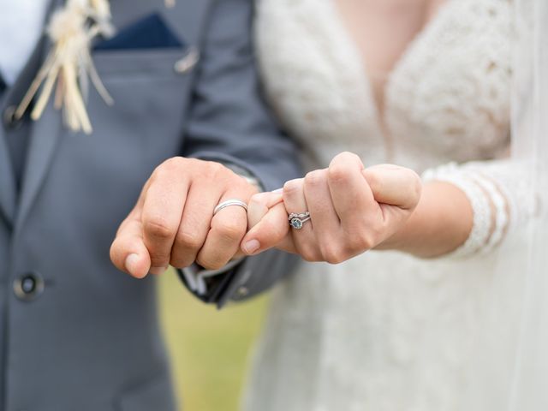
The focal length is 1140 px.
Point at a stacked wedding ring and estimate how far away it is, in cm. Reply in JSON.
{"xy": [229, 205], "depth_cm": 84.4}
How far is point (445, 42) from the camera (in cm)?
109.7
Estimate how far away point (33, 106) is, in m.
1.06
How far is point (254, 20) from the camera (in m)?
1.20
